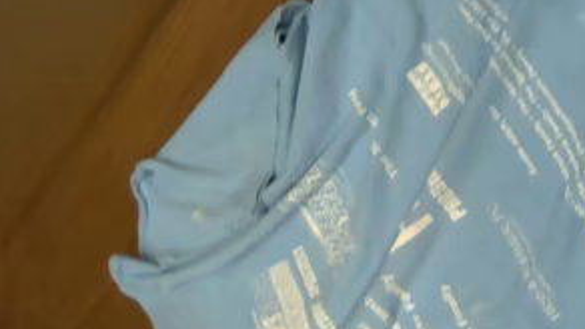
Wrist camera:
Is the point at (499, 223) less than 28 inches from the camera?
yes
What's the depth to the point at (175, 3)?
Maybe 25.5 inches.
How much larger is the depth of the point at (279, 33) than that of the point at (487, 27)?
It's 4.7 inches farther away.
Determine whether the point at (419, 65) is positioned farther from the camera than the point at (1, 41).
no
